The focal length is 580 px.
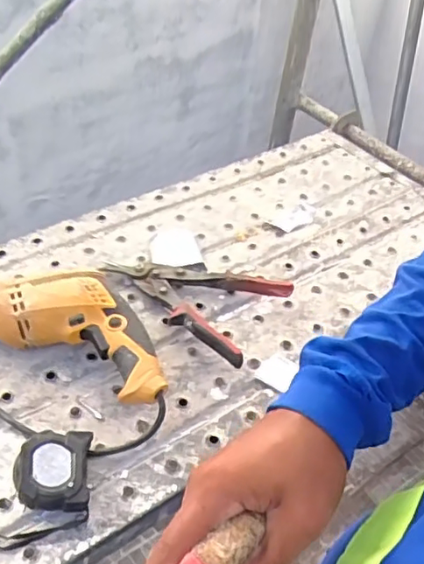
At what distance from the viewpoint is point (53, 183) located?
1.086 meters

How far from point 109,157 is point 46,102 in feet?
0.623

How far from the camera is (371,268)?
0.807 metres

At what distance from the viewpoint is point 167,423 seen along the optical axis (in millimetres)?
590

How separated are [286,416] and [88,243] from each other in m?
0.519

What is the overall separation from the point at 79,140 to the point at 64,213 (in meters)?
0.152

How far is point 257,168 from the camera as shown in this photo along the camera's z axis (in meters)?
0.980

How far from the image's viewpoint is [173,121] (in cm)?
119.0

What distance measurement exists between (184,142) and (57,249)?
0.560 m

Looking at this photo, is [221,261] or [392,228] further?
[392,228]

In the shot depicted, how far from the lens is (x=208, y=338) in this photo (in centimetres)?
64.5

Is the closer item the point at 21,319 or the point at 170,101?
the point at 21,319

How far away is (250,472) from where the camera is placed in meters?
0.298

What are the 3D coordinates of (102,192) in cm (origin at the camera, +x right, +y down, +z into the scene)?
(-22.4, -18.2, 117.2)

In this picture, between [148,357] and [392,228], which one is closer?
[148,357]

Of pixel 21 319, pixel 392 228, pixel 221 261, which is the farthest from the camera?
pixel 392 228

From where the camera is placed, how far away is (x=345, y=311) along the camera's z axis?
73.8cm

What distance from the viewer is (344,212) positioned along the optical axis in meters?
0.908

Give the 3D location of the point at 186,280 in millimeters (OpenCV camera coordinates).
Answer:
(-32, -2, 719)

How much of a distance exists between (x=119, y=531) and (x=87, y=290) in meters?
0.245

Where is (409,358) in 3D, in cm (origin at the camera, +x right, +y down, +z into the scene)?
(11.4, 4.4, 34.2)

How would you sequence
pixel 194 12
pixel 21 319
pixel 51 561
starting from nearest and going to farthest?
pixel 51 561
pixel 21 319
pixel 194 12

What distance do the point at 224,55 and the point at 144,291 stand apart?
2.182 ft
